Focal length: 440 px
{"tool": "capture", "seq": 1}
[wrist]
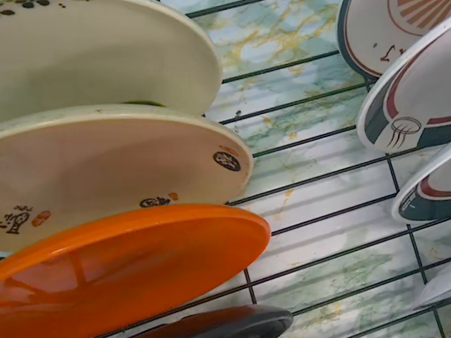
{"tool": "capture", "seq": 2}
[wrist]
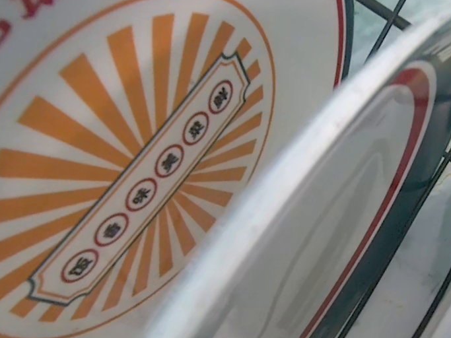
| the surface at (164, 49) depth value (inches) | 4.8 |
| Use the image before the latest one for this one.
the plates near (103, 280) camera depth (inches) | 9.8 |
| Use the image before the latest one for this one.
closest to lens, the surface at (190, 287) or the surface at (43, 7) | surface at (43, 7) |
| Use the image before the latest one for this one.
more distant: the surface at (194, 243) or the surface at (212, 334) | surface at (194, 243) |
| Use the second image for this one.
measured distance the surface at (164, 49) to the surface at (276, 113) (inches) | 2.6 |
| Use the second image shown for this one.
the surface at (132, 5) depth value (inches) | 4.3 |
